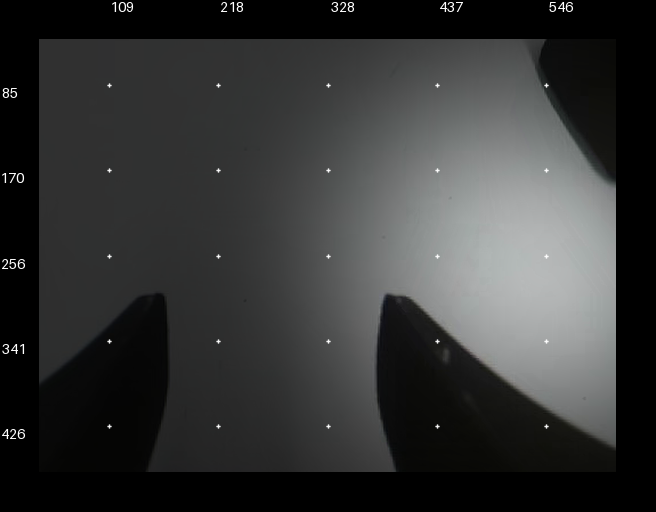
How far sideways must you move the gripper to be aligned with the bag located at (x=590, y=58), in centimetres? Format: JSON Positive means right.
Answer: {"right_cm": 24.9}
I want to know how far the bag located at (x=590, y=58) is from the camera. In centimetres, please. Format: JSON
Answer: {"answer_cm": 43.6}
